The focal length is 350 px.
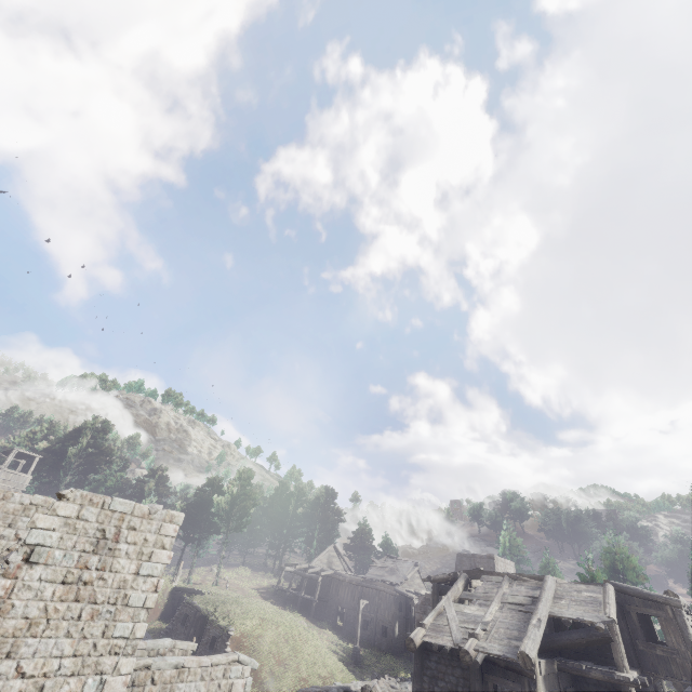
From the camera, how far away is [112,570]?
11328 millimetres

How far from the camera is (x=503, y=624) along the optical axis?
49.5ft

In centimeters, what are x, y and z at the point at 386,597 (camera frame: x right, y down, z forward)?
(460, 2852, 3925)

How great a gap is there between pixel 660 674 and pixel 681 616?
2.40 m

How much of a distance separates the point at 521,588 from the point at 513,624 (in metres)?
3.00

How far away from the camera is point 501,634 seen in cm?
1452

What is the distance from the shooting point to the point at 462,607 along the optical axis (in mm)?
17031

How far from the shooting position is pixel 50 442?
50.1m

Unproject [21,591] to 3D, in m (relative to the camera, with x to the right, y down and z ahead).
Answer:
(-9.07, 6.86, 9.66)

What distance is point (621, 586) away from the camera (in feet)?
51.9

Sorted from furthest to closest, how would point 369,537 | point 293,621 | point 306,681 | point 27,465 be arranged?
point 369,537 → point 27,465 → point 293,621 → point 306,681

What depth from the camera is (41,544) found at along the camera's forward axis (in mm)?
10188

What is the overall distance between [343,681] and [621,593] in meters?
20.8

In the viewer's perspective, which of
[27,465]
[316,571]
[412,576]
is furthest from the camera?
[27,465]

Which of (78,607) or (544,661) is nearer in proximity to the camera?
(78,607)

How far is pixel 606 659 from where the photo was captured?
49.1 feet

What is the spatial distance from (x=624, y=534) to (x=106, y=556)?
333 ft

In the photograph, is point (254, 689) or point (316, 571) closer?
point (254, 689)

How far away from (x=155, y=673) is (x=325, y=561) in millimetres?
42994

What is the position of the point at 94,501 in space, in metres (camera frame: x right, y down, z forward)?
(-8.34, 5.15, 11.48)

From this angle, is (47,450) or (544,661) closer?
(544,661)

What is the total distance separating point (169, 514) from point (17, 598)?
429 centimetres

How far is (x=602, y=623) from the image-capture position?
45.6ft
